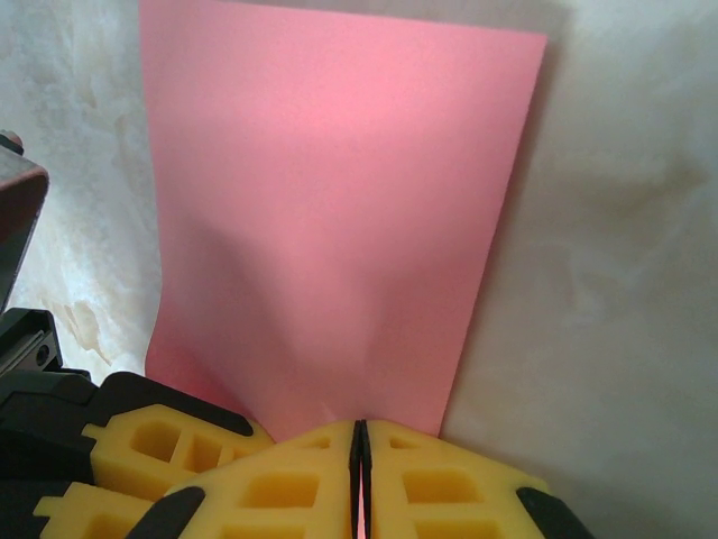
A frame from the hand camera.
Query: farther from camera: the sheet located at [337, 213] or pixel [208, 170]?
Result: It would be pixel [208, 170].
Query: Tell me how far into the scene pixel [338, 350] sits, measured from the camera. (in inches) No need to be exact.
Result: Roughly 4 in from the viewpoint.
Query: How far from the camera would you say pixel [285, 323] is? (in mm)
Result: Around 102 mm.
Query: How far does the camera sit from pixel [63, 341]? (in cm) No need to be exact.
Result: I'd say 23 cm.
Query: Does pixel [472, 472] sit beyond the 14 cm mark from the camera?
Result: no
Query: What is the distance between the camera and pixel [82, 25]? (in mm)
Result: About 128 mm.
